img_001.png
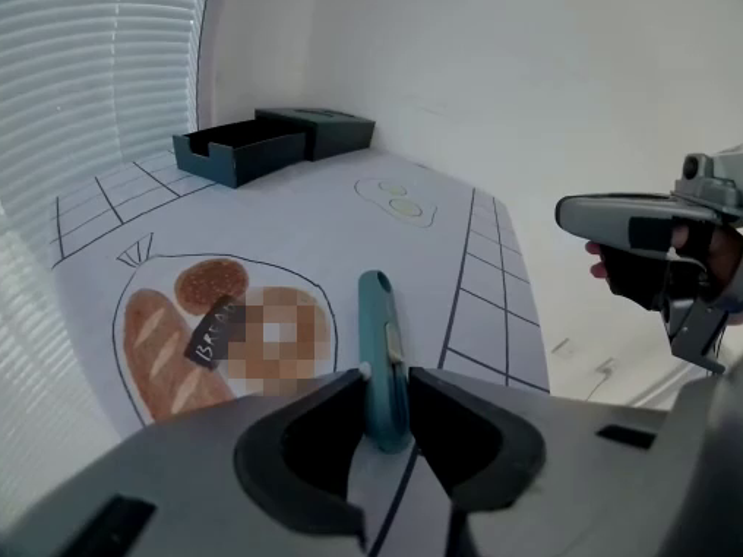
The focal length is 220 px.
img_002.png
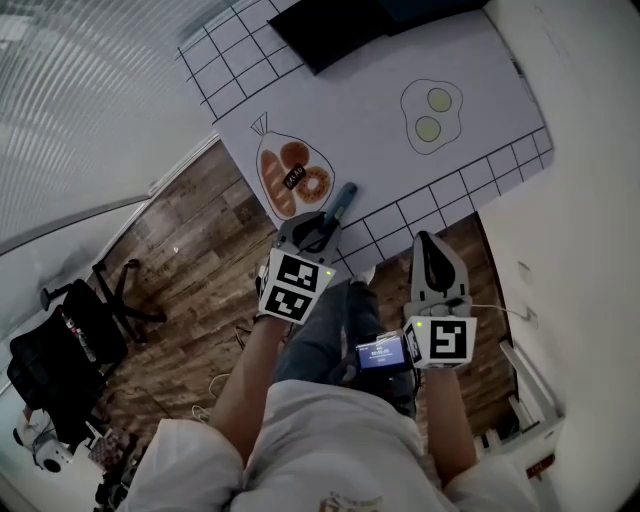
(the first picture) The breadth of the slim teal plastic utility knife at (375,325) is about 2.1 centimetres.
